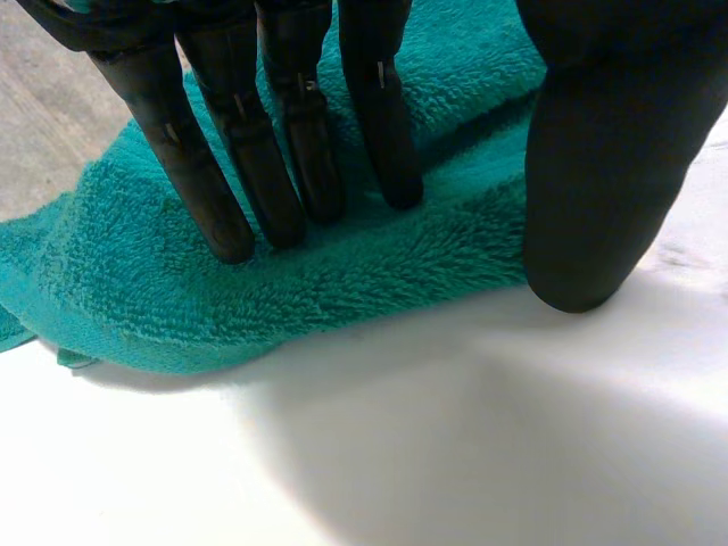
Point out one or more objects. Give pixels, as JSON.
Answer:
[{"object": "towel", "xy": [342, 286]}]

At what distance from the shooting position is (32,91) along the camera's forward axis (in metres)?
0.54

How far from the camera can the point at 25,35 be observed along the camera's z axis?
525 mm

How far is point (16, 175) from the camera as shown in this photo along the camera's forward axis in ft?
1.77

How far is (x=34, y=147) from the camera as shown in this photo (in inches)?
21.51

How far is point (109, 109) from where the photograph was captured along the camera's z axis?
0.59 metres

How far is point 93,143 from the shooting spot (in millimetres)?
586

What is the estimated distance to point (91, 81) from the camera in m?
0.57

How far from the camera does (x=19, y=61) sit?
1.721 feet
